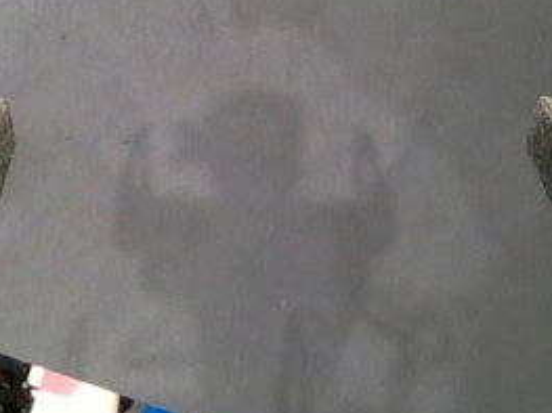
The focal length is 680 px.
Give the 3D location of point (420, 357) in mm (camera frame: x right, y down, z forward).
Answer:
(69, 73, 347)

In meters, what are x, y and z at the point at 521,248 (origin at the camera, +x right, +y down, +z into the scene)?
(0.116, 0.019, 0.340)

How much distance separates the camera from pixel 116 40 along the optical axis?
1.016 feet

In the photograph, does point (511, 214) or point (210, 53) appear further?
point (511, 214)

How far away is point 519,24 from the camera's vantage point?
320mm

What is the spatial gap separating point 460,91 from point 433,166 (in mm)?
37

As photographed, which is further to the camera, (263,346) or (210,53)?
(263,346)

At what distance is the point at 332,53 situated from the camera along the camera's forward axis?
317 millimetres

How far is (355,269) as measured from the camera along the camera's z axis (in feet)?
1.10

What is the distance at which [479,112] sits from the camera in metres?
0.33

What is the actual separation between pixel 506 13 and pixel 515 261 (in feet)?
0.38

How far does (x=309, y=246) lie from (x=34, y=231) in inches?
5.25

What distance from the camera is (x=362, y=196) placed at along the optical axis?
1.084 ft

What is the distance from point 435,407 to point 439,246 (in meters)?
0.08

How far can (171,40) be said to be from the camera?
31.1 cm

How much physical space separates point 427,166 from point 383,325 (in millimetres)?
80

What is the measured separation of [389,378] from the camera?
348 mm

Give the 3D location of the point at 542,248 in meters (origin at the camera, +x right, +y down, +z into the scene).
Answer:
(0.126, 0.019, 0.340)

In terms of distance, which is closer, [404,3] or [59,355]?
[404,3]

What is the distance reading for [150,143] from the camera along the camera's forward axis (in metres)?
0.32

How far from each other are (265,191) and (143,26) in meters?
0.10
